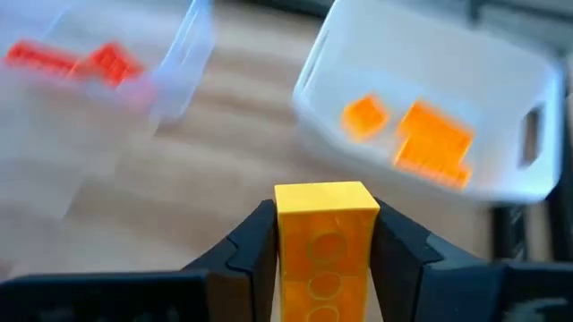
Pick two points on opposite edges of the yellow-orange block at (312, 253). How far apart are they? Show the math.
Real size: about 2.8 cm
Opposite edges: (279, 255), (369, 251)
Size in pixels = sqrt((369 - 279)^2 + (255 - 251)^2) = 90 px
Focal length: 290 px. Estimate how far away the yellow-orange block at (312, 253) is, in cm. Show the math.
Distance from the camera = focal length * real size / size in pixels = 290 * 2.8 / 90 = 9.0 cm
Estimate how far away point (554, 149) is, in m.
0.222
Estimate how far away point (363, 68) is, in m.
0.325
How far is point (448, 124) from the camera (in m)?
0.283
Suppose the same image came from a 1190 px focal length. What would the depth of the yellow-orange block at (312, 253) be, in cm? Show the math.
Distance from the camera = focal length * real size / size in pixels = 1190 * 2.8 / 90 = 37.0 cm
